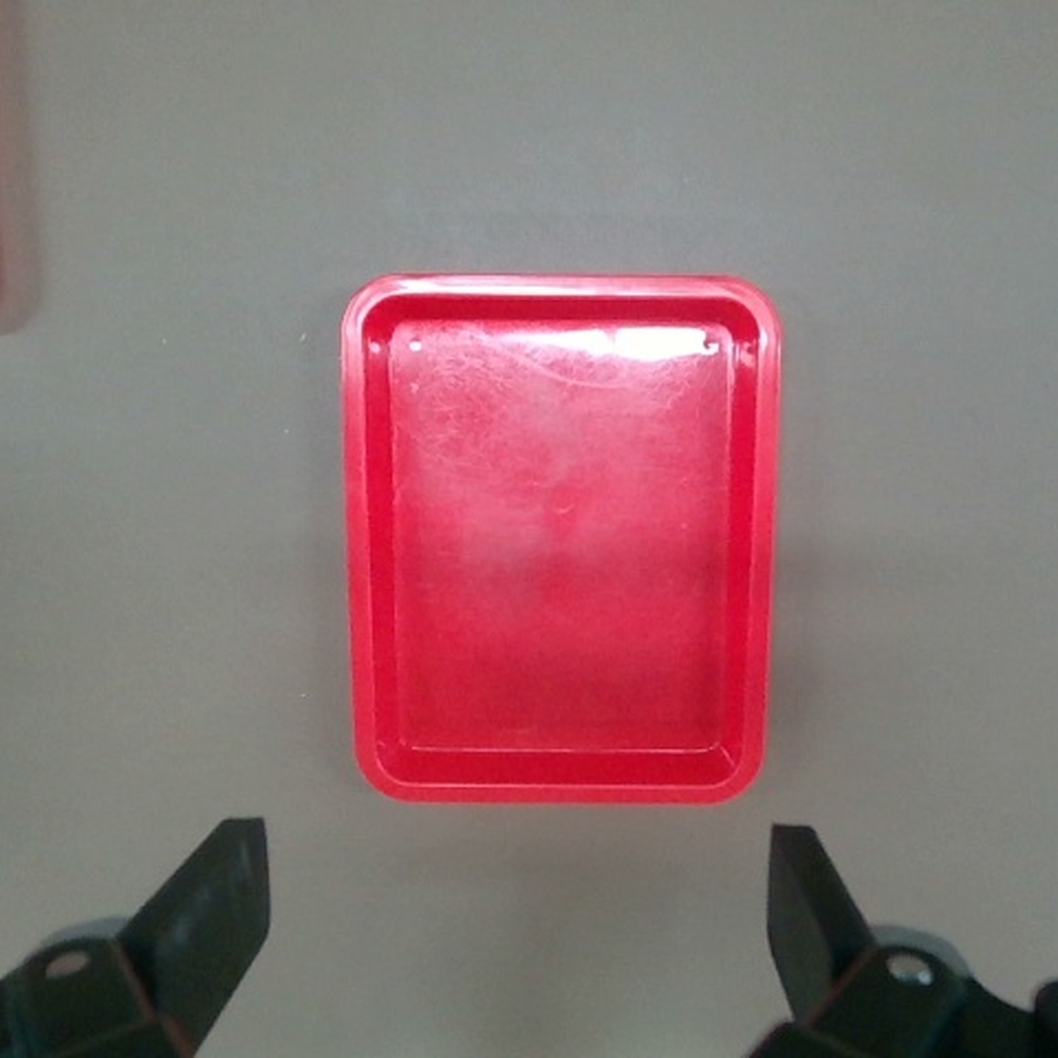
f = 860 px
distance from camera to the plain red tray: 557 millimeters
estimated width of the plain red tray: 265 millimeters
